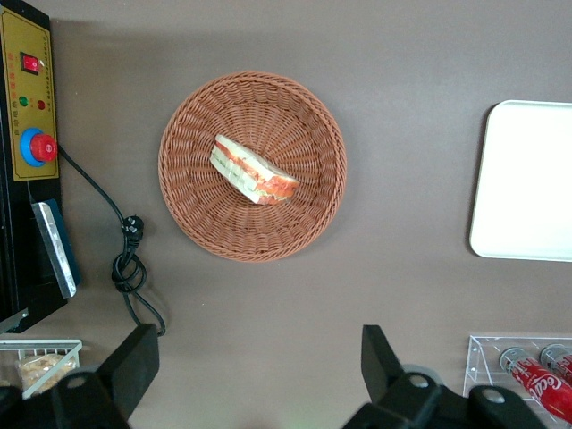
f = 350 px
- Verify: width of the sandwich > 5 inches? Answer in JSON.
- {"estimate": false}
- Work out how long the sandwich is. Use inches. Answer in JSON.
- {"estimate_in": 5.6}
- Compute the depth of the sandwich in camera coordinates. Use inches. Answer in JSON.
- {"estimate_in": 19.0}
